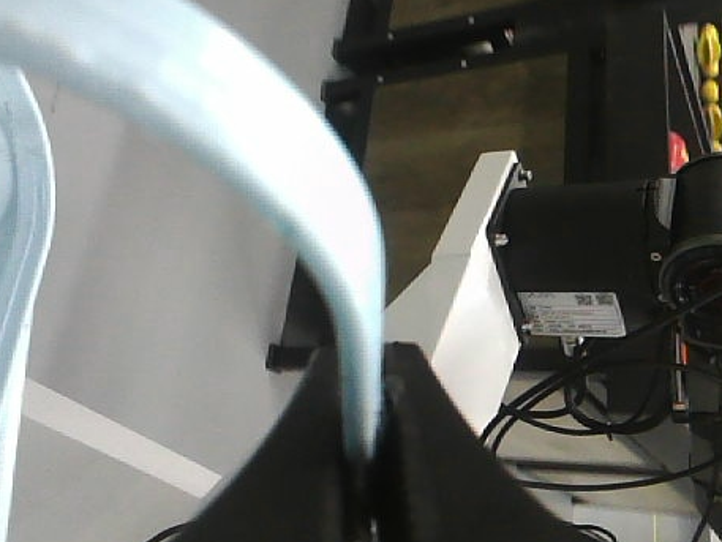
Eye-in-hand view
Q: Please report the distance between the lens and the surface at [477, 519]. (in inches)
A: 2.9 inches
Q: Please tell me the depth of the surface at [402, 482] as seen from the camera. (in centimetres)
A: 8.4 centimetres
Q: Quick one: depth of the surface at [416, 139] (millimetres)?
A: 1745 millimetres
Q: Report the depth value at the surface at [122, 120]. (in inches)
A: 53.1 inches
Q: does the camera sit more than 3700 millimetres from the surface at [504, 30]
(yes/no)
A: no
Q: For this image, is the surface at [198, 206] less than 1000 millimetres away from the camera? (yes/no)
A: no
